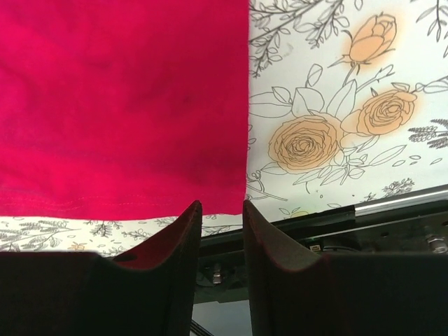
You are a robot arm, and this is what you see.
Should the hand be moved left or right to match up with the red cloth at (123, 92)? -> left
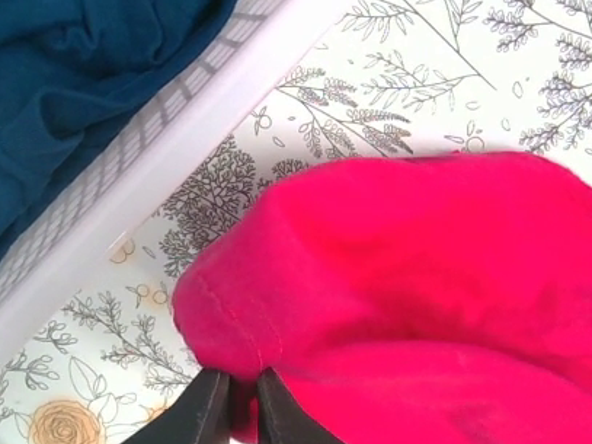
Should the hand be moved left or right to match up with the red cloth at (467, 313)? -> right
